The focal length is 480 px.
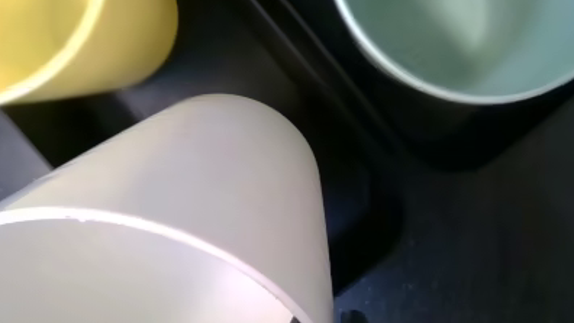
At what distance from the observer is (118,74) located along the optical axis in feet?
0.497

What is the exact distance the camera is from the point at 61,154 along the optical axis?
0.198 m

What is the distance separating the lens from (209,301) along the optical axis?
0.128 meters

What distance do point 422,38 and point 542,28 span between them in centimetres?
4.8

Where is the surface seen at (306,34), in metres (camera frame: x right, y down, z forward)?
(0.008, -0.050, 0.186)

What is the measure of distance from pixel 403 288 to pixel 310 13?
0.387ft

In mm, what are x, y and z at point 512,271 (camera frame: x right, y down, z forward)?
(94, 46, 189)

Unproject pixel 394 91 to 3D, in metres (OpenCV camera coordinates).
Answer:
(0.043, -0.028, 0.186)

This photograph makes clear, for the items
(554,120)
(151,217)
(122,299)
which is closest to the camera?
(151,217)

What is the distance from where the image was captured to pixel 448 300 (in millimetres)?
193

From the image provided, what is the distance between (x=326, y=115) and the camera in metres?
0.189

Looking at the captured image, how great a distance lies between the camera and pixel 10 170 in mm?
202

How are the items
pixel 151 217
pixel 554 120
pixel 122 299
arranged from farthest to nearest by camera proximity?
pixel 554 120 > pixel 122 299 > pixel 151 217

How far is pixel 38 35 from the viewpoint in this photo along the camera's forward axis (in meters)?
0.170

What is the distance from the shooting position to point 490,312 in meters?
0.192

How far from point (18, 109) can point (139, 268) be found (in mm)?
110

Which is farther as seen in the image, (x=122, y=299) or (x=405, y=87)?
(x=405, y=87)

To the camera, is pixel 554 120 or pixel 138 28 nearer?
pixel 138 28

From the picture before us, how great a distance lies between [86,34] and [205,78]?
0.294 feet

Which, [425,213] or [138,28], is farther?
[425,213]

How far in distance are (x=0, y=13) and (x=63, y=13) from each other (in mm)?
32

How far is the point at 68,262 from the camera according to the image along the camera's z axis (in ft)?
0.381

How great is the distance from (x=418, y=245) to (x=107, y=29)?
139 millimetres
